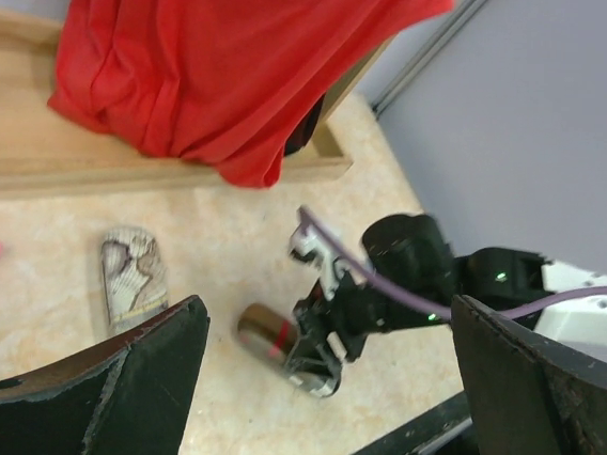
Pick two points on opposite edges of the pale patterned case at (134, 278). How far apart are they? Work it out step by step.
Physical size ~ 6.3 cm
Opposite edges: (103, 282), (164, 275)
Size in the image = sqrt((164 - 103)**2 + (282 - 275)**2) = 61 px
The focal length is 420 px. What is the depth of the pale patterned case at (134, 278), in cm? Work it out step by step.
Depth = focal length * physical size / size in the image = 420 * 6.3 / 61 = 43.4 cm
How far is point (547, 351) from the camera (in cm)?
9.3
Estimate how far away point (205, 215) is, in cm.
58.8
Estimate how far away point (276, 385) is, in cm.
52.6
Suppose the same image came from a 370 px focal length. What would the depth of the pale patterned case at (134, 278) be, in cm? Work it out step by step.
Depth = focal length * physical size / size in the image = 370 * 6.3 / 61 = 38.2 cm
